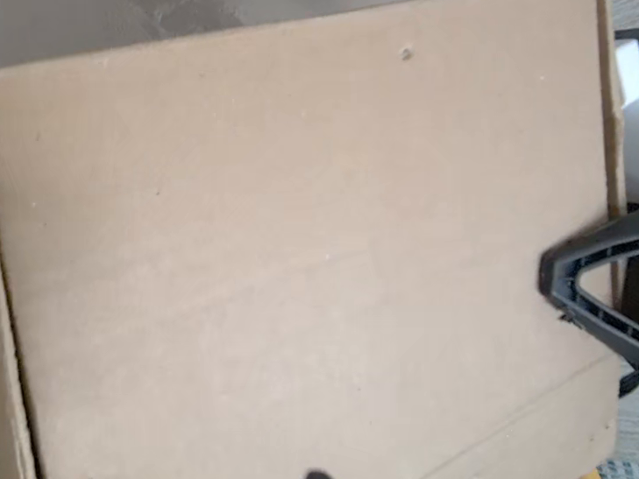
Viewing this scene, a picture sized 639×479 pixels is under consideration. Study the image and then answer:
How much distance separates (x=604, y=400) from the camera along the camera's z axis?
0.34 m

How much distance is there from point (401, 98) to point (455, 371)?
0.10 m

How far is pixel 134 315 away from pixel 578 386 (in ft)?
0.76

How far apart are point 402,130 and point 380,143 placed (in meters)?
0.01

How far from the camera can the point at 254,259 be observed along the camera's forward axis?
183mm

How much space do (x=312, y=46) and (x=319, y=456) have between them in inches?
4.91

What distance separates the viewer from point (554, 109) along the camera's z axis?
0.29m

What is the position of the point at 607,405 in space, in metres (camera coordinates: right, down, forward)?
(0.122, 0.069, 0.344)

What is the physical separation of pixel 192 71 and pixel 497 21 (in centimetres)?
14.4

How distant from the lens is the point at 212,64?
6.51 inches

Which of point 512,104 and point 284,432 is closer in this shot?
point 284,432

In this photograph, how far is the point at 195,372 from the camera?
17.2 centimetres

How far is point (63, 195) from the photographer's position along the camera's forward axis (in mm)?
137

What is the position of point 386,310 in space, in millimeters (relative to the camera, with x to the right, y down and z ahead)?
(20, 22, 228)

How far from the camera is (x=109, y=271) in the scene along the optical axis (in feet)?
0.49

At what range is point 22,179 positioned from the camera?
0.425 feet

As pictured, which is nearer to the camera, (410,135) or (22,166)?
(22,166)

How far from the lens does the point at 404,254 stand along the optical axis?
9.16 inches

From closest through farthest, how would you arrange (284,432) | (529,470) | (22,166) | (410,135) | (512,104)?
(22,166), (284,432), (410,135), (512,104), (529,470)

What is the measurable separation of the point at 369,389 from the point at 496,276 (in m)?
0.08

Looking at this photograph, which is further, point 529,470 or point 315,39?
point 529,470

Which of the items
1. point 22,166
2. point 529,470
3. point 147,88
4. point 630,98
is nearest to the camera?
point 22,166

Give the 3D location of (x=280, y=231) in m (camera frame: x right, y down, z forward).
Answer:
(-0.013, -0.002, 0.190)
